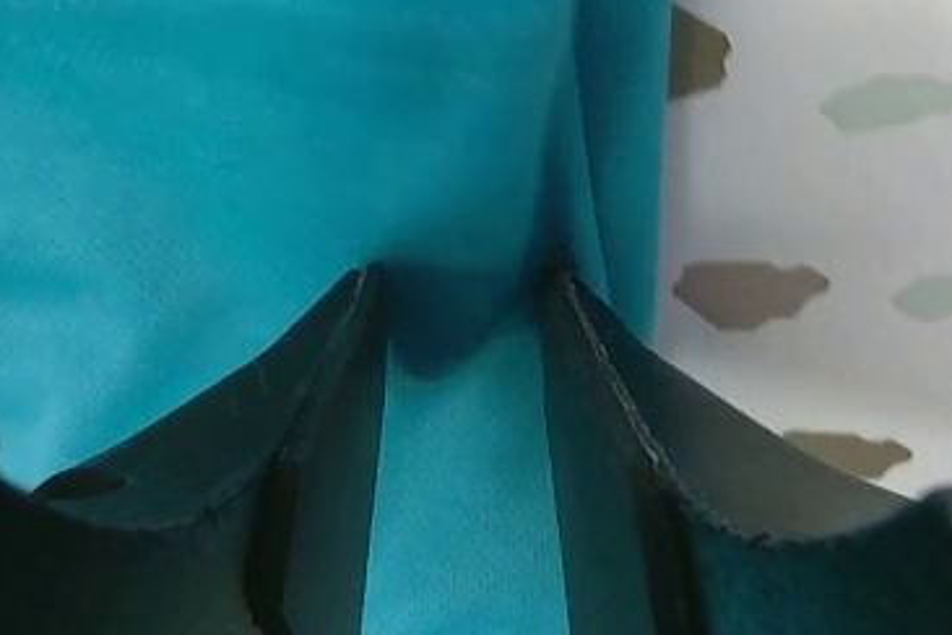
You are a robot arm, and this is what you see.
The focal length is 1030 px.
Sideways adjustment for the teal cloth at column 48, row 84? I need it in metres. 0.061 to the left
Give the along-axis distance from the fingertip plane to the teal cloth. I need it in metres. Leave out the unit. 0.024
